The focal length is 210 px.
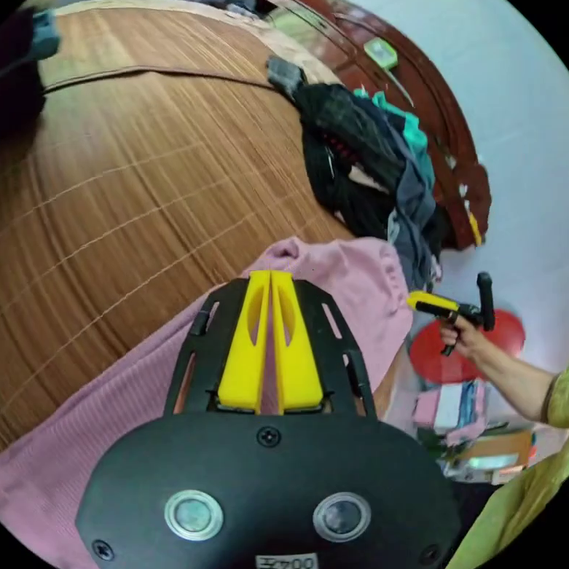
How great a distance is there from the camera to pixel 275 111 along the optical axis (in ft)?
1.48

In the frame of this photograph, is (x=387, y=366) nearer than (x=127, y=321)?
No

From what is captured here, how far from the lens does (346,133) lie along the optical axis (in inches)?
19.01

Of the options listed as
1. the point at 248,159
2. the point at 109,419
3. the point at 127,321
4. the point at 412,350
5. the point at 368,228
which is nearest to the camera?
the point at 109,419

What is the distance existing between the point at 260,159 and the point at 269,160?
28 mm

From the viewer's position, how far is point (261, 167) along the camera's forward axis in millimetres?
360

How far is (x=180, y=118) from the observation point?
0.839ft

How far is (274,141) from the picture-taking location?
1.342ft

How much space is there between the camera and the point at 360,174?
0.58 m

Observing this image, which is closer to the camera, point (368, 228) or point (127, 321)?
point (127, 321)

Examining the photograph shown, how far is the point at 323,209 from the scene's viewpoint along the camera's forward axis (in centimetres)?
46.5

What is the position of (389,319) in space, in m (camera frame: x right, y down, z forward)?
(0.268, 0.089, 0.485)

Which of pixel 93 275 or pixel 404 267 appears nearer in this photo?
pixel 93 275

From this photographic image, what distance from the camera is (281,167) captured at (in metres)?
0.40

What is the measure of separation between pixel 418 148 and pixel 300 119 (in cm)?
89.7

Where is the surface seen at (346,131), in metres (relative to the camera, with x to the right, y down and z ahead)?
(0.186, -0.435, 0.479)

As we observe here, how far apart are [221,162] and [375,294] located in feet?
1.42

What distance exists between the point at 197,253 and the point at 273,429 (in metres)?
0.23

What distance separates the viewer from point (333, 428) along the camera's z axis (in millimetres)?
50

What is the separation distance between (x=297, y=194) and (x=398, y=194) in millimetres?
503

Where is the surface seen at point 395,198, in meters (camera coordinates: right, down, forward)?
(0.428, -0.320, 0.677)

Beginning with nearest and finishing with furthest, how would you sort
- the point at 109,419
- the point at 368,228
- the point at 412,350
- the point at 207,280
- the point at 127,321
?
the point at 109,419, the point at 127,321, the point at 207,280, the point at 368,228, the point at 412,350

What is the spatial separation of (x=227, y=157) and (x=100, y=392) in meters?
0.38
